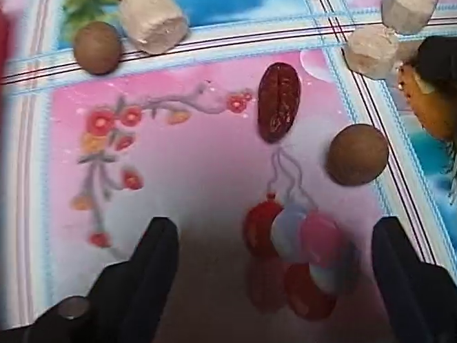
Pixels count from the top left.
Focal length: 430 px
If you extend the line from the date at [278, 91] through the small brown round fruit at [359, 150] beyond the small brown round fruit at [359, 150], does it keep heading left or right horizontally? right
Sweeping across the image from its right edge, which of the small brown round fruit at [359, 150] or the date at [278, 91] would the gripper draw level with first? the small brown round fruit
